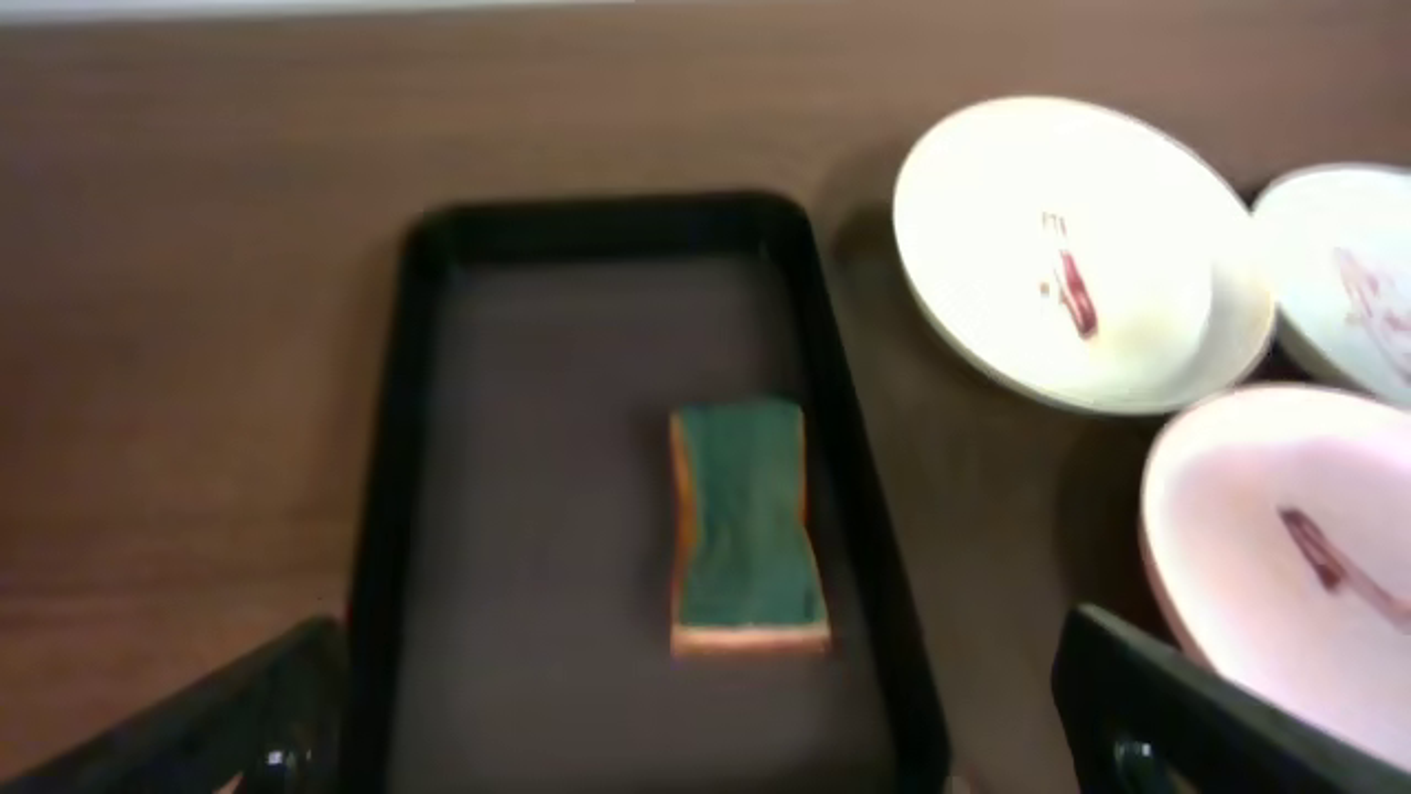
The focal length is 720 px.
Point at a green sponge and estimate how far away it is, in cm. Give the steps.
Position in the image: (746, 526)
Edge pixels: (744, 403), (751, 652)
Apparent size = sqrt((751 - 744)^2 + (652 - 403)^2) = 249 px
Actual size ≈ 9.5 cm
Depth = focal length * actual size / apparent size = 720 * 9.5 / 249 = 27.5 cm
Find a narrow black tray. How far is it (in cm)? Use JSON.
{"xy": [442, 462], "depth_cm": 29.9}
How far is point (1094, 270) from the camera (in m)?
0.366
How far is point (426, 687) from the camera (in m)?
0.251
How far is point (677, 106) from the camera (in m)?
0.450
